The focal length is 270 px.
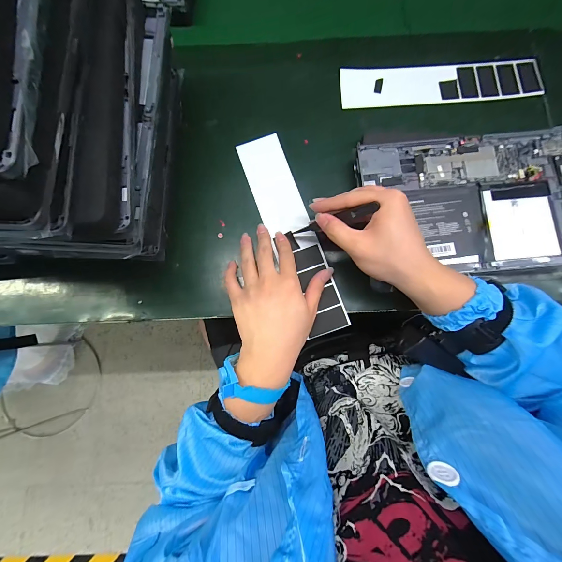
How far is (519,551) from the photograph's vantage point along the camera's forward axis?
0.138 meters

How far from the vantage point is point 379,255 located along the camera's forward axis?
0.252m

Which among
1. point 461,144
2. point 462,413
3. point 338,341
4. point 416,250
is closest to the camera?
point 462,413

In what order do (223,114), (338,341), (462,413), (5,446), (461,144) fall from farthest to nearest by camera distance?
(5,446) > (338,341) > (223,114) > (461,144) > (462,413)

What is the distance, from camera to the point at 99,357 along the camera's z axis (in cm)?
104.3

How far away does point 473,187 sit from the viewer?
1.060ft

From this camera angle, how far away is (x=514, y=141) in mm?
328

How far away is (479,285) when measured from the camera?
26.4cm

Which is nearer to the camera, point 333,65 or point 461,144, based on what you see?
point 461,144

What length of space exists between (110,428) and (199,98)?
3.658ft

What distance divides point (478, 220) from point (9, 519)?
156.2cm

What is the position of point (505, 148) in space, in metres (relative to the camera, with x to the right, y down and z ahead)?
(0.270, -0.159, 0.329)

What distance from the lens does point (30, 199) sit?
147 mm

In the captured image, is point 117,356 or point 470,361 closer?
point 470,361

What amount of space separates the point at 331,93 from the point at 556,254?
34.3cm

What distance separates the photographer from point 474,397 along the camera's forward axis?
23.3 cm

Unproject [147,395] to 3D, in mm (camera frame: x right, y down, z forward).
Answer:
(-494, 424, 1015)

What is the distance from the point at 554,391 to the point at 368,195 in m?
0.253

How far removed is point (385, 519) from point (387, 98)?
17.83 inches

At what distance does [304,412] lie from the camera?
0.964 ft

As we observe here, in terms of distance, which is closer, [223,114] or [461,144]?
[461,144]

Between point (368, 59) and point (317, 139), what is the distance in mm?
140

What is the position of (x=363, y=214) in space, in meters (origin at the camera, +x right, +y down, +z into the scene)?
(0.079, -0.063, 0.262)
